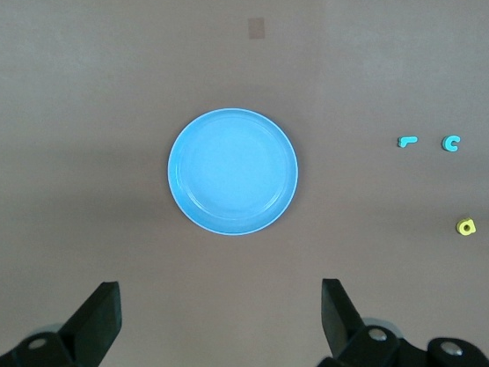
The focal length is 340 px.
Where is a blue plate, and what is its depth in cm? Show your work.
Position in the image: (233, 169)
Opposite edges: (168, 171), (297, 171)
Size in the image = 297 - 168 = 129 px
Real size: about 19.8 cm
Depth = focal length * real size / size in the image = 340 * 19.8 / 129 = 52.2 cm
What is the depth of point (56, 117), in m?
0.529
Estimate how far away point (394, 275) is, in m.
0.575
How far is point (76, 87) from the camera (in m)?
0.521
